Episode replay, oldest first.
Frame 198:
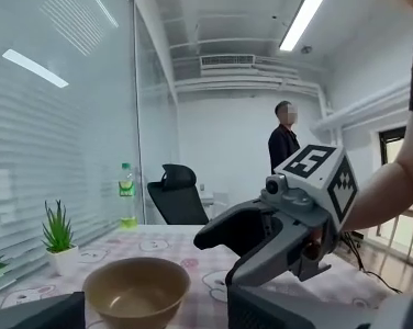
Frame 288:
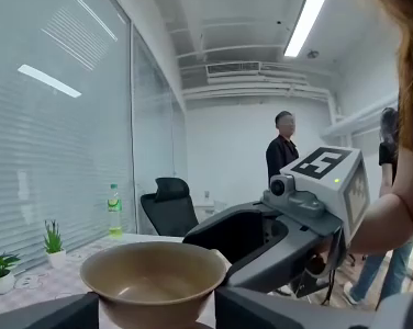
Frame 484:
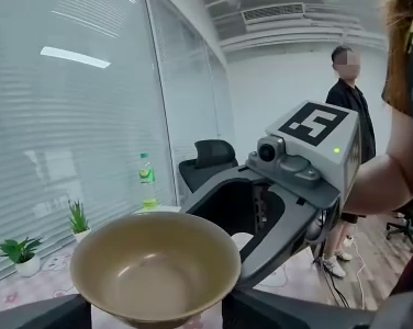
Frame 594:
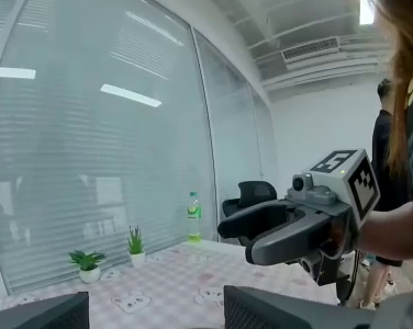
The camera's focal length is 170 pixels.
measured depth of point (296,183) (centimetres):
22
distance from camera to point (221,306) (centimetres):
27
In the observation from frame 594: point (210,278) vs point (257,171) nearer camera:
point (210,278)
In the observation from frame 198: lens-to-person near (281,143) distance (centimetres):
165
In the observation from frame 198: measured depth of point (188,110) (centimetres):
331
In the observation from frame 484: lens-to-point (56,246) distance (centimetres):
31
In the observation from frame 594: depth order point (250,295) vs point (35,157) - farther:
point (35,157)
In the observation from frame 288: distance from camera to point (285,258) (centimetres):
11
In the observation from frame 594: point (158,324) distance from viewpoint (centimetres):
20
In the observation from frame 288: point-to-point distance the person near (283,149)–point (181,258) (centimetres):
174
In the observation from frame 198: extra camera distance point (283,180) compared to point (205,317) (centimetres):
7
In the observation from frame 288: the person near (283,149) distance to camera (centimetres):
166
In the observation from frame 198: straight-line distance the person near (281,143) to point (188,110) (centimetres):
214
